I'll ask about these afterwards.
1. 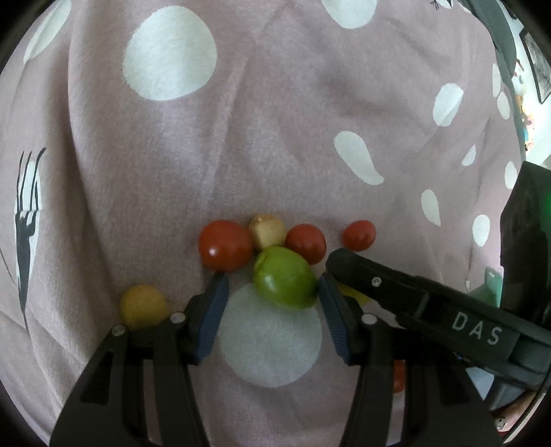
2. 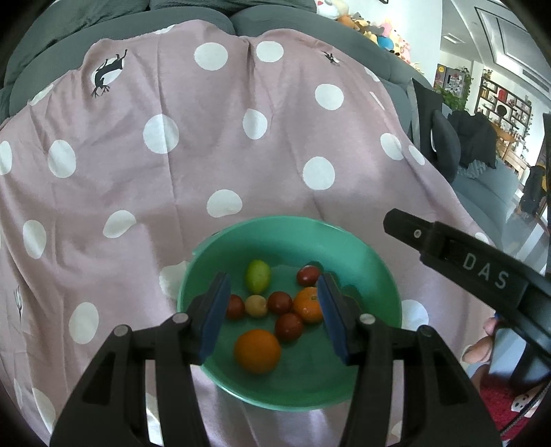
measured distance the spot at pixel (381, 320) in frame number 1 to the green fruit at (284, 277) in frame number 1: 0.055 m
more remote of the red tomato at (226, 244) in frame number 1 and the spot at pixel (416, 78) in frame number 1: the spot at pixel (416, 78) in frame number 1
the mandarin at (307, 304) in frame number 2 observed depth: 0.210 m
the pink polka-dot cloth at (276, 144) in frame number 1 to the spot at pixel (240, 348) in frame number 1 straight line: 0.137 m
